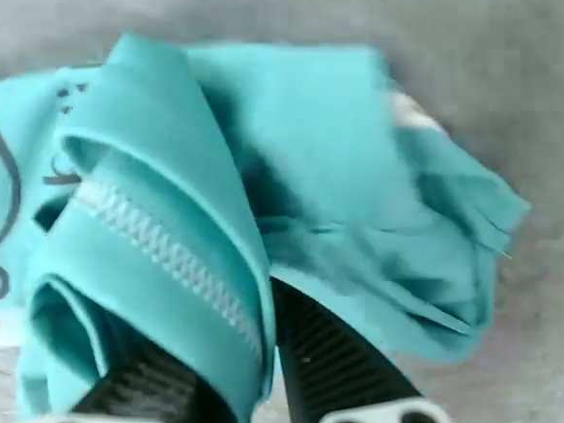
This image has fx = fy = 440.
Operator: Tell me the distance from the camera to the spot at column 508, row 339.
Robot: About 7.5 inches.
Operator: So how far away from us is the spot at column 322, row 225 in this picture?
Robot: 4.8 inches.
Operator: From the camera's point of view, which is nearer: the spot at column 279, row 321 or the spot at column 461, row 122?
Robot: The spot at column 279, row 321 is closer to the camera.
